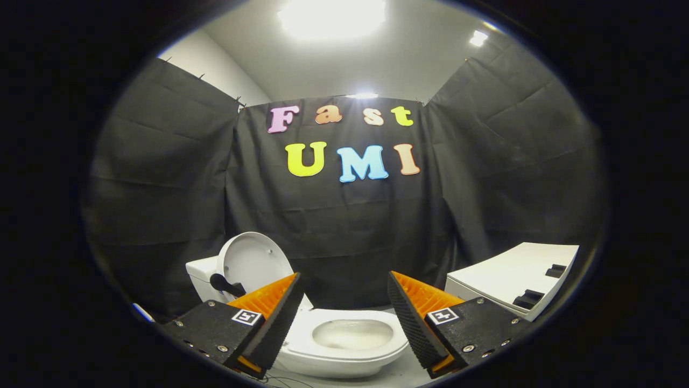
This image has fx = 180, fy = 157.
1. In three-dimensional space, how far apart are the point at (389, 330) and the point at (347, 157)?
approx. 120.7 centimeters
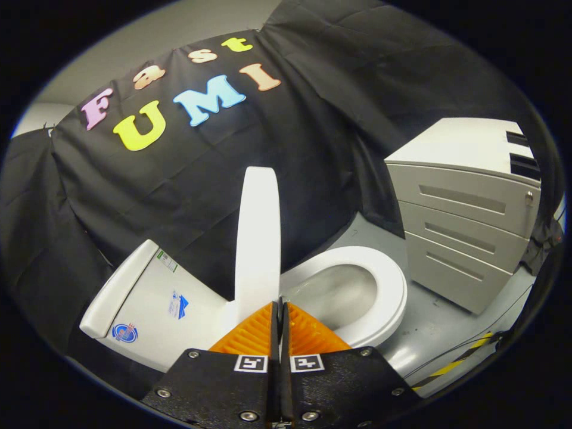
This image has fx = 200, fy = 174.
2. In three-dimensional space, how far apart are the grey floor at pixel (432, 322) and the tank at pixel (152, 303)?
approx. 78.5 centimeters
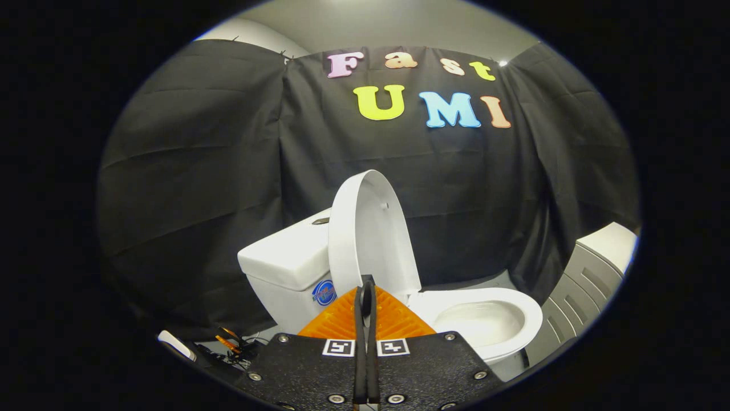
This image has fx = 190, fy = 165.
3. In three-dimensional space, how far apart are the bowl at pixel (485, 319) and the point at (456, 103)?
approx. 127.5 centimeters
